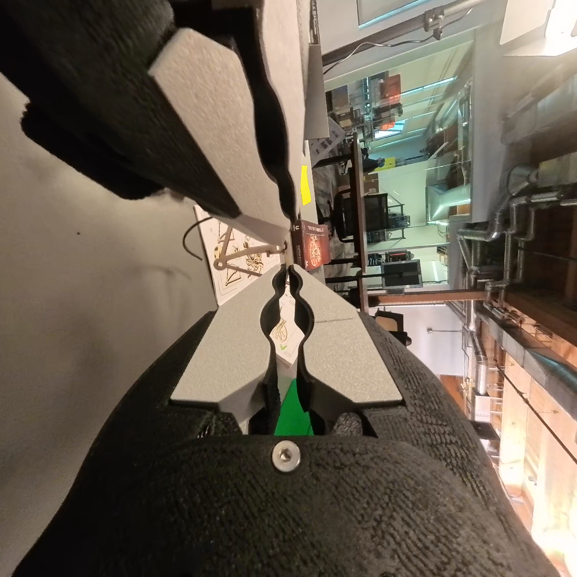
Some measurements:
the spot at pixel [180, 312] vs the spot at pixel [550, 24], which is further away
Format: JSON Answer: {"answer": "spot at pixel [550, 24]"}
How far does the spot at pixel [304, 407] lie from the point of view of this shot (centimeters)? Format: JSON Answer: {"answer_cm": 31.4}
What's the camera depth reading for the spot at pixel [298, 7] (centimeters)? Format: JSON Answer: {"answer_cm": 7.5}
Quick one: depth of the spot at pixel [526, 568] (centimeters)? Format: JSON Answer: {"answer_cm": 3.9}
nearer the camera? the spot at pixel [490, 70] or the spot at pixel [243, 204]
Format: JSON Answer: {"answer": "spot at pixel [243, 204]"}
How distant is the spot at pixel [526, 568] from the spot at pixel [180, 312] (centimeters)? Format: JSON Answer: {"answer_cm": 18.8}
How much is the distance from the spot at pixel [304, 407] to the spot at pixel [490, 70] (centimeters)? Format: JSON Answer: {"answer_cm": 571.0}
